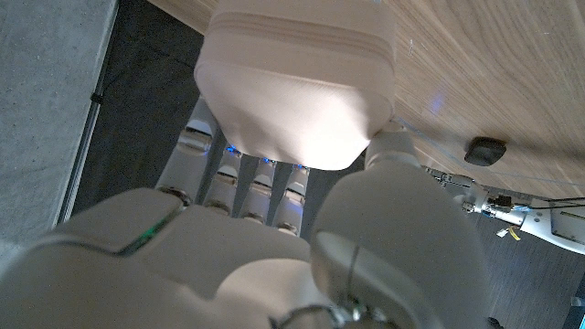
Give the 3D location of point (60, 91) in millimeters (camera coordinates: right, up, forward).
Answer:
(-611, 192, 544)

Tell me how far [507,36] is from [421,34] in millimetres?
97

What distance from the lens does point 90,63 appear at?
59.9 centimetres

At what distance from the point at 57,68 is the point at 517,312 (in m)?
2.697

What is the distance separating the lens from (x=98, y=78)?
25.45 inches

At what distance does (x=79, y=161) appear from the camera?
691 mm

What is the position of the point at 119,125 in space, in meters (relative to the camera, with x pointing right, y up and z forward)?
(-0.582, 0.139, 0.697)

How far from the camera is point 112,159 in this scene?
2.360ft

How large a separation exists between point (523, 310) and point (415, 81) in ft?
6.875

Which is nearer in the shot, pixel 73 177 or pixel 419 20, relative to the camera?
pixel 419 20

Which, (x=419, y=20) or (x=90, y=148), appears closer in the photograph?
(x=419, y=20)

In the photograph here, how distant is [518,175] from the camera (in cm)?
66.2

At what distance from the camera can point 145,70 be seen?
2.205 feet

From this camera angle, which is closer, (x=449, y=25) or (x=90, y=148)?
(x=449, y=25)

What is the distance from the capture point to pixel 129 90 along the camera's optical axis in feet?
2.220

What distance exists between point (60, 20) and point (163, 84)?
256 millimetres

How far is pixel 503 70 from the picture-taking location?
0.308 metres
